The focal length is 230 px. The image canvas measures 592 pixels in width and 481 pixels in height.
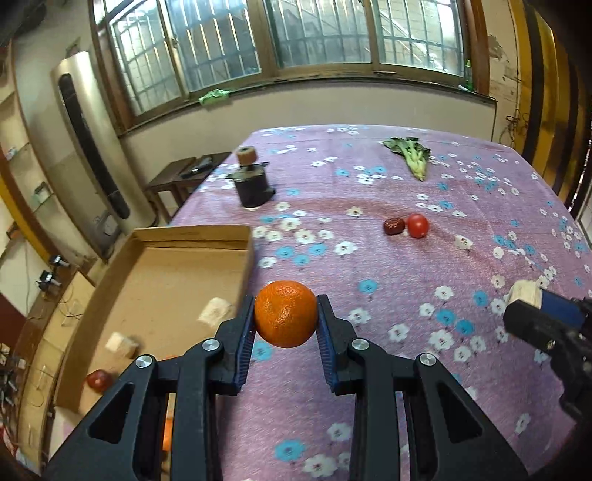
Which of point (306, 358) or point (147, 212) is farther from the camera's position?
point (147, 212)

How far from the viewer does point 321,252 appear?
0.908ft

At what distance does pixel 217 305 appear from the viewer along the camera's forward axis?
205 mm

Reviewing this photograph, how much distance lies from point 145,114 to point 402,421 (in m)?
2.134

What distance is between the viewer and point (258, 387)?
0.572 ft

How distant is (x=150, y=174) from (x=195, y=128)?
2.214 ft

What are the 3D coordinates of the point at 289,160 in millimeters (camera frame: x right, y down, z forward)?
(10, -181, 479)

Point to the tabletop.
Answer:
[370,259]

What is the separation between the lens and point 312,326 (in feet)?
0.335

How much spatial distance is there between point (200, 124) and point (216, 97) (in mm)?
251

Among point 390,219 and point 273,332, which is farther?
point 390,219

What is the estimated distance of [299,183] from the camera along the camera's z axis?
0.399m

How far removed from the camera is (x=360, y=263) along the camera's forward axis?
0.254 meters

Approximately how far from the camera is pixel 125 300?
0.824 feet

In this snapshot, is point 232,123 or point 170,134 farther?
point 170,134

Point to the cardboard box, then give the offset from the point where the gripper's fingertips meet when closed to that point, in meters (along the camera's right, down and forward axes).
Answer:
(178, 266), offset (-0.145, -0.002, 0.156)

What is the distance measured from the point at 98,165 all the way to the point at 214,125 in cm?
94.1

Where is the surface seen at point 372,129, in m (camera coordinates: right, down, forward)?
(0.245, -0.316, 0.551)

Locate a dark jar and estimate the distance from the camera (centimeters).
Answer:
[254,187], 35.0 centimeters

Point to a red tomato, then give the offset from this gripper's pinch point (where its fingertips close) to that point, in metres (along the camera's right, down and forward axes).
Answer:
[418, 225], offset (0.166, -0.056, 0.117)

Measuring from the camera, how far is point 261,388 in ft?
0.568

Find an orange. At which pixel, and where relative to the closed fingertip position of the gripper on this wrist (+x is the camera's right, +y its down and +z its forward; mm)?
(286, 313), offset (1, -3, -32)

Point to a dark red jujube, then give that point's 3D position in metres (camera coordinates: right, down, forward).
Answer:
[393,226], at (0.138, -0.021, 0.266)
